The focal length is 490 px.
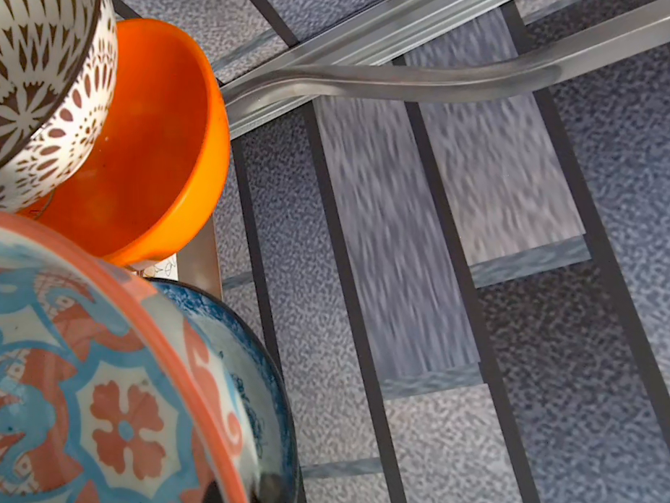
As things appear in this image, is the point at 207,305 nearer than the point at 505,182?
Yes

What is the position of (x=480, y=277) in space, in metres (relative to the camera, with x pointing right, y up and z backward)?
(0.108, -0.018, -0.410)

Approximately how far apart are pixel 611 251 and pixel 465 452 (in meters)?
0.171

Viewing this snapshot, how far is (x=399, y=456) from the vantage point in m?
0.415

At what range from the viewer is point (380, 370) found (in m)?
0.427

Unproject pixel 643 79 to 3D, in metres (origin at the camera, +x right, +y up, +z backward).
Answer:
(0.214, 0.116, -0.393)

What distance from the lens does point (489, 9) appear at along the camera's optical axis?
43.2cm

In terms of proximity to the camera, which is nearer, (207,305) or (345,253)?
(207,305)

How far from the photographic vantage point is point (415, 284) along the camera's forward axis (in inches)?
16.76

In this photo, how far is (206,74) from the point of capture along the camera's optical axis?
18.9 centimetres

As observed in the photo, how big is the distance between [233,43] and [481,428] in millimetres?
356

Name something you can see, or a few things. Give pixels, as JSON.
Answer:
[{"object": "red-and-blue medallion bowl", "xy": [22, 436]}, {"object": "blue-and-white floral bowl", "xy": [258, 370]}, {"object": "plain orange bowl", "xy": [148, 143]}]

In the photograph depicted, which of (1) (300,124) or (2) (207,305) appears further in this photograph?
(1) (300,124)

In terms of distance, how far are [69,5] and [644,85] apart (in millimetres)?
391

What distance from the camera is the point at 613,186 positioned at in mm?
391

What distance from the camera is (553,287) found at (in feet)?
1.295

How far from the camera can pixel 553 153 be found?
15.96 inches

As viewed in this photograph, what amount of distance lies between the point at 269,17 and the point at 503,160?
0.724 feet
